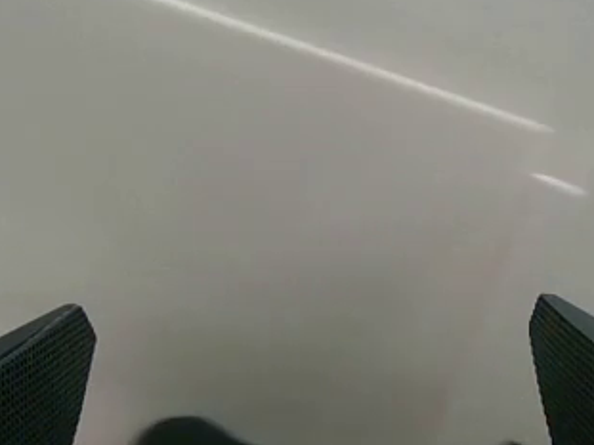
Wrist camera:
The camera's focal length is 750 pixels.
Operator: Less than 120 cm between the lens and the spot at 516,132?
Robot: yes
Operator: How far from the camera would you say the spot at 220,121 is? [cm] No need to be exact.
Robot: 58
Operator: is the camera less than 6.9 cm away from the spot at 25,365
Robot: no
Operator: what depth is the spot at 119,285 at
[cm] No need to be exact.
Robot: 61
